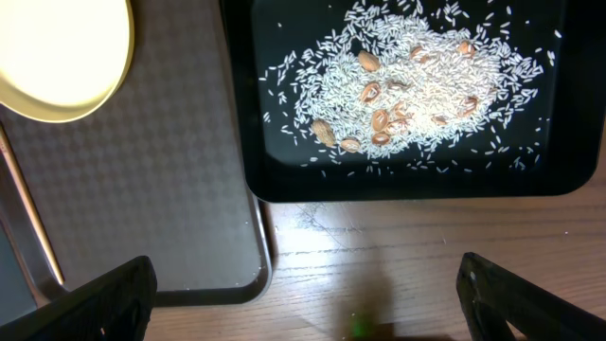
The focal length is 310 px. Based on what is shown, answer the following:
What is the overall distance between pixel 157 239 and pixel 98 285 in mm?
295

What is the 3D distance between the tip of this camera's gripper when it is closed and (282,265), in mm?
248

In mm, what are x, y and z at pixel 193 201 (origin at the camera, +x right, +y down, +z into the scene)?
(-112, 34, 323)

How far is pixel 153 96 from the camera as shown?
0.298 m

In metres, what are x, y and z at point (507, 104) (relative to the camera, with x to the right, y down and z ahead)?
(0.176, -0.054, 0.258)

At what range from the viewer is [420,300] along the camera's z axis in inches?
12.65

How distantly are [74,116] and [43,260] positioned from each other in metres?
0.198

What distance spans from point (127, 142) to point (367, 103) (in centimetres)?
24.4

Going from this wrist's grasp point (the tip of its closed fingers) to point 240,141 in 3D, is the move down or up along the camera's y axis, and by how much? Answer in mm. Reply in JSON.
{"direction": "up", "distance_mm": 59}

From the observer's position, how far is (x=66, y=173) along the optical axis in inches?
13.20

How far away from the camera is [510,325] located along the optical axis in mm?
70

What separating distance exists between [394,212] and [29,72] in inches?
15.31

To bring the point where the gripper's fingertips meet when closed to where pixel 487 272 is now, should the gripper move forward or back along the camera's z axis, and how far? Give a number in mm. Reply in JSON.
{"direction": "back", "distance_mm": 17}

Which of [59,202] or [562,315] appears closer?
[562,315]

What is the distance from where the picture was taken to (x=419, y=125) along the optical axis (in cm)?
27.1

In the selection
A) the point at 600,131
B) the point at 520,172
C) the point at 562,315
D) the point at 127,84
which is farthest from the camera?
the point at 127,84

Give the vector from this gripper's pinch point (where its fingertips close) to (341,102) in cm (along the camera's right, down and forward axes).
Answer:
(3.7, -9.4, 18.1)

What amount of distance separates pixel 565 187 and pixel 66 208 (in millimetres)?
489

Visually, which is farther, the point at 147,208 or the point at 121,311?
the point at 147,208

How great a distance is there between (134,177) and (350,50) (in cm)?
25.3

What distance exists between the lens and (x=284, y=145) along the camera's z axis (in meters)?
0.294

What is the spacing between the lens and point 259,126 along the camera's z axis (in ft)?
0.957

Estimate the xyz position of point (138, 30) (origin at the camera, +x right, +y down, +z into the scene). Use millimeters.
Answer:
(-150, -129, 284)

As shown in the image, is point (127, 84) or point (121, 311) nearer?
point (121, 311)

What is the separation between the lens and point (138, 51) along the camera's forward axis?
0.947ft

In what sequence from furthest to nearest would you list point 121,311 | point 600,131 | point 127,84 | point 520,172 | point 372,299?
point 372,299, point 127,84, point 520,172, point 600,131, point 121,311

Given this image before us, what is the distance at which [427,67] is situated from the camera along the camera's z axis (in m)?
0.257
